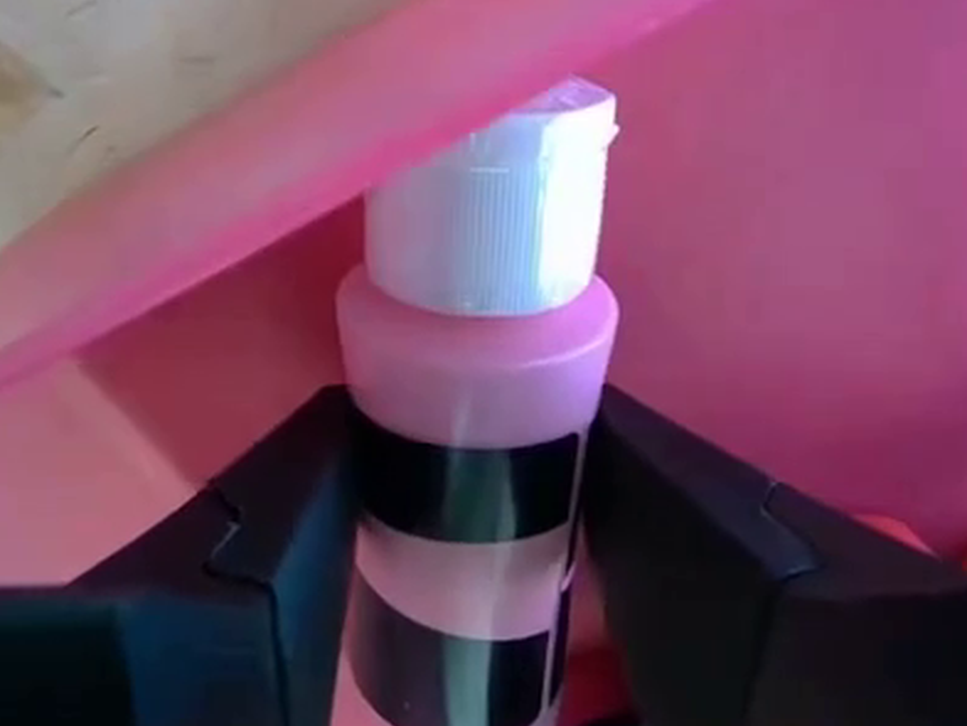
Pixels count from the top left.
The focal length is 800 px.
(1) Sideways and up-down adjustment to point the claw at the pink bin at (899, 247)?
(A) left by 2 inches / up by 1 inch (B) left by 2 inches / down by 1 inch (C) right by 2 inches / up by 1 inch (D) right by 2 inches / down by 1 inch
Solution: C
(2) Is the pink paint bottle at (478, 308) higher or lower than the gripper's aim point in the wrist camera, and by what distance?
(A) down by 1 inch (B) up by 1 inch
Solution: B
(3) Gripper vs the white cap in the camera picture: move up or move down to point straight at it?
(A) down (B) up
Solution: B
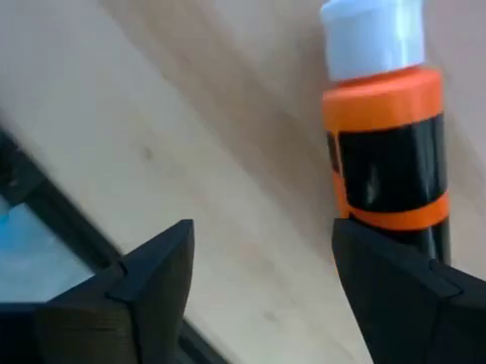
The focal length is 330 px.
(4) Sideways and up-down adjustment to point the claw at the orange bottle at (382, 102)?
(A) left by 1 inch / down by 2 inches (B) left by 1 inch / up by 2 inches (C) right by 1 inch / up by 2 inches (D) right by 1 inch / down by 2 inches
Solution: C
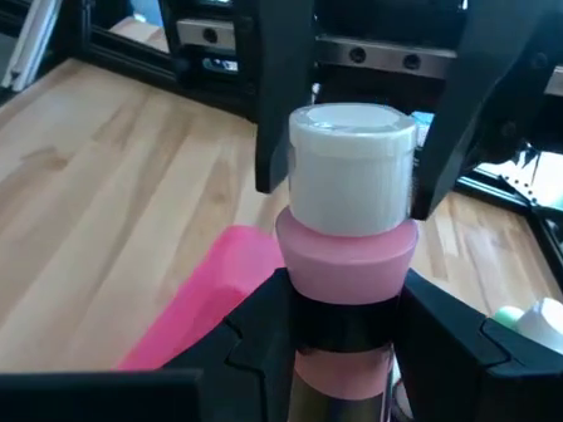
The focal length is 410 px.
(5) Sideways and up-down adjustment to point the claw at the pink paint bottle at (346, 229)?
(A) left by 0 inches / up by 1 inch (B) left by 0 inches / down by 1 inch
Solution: A
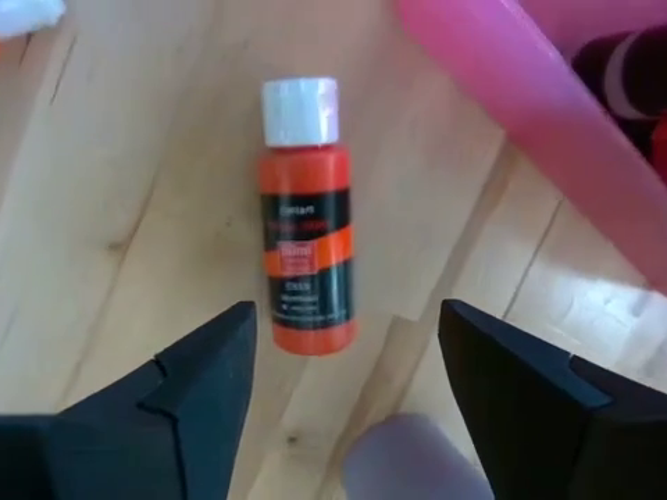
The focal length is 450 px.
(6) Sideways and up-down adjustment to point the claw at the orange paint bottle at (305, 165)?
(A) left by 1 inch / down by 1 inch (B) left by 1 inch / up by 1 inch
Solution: B
